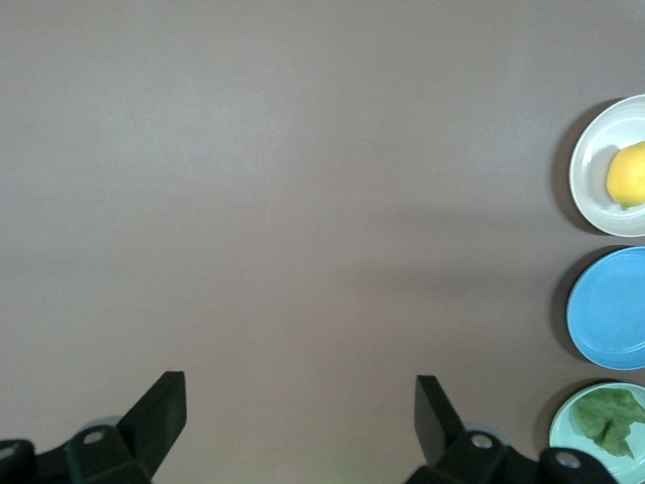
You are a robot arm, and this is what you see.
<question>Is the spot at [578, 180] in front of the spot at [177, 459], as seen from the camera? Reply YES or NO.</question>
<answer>YES</answer>
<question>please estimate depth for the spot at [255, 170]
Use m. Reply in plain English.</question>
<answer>Relative to the camera, the spot at [255, 170] sits at a depth of 0.571 meters.</answer>
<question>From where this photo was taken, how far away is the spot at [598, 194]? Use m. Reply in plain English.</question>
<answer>As far as I can tell, the spot at [598, 194] is 0.566 meters from the camera.</answer>
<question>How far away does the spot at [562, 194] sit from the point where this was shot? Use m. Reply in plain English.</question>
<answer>The spot at [562, 194] has a depth from the camera of 0.577 meters.</answer>
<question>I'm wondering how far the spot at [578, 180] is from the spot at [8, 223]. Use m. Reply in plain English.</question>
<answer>The segment joining the spot at [8, 223] and the spot at [578, 180] has a length of 0.847 meters.</answer>
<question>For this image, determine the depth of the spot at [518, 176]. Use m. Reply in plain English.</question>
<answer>The spot at [518, 176] sits 0.573 meters from the camera.</answer>
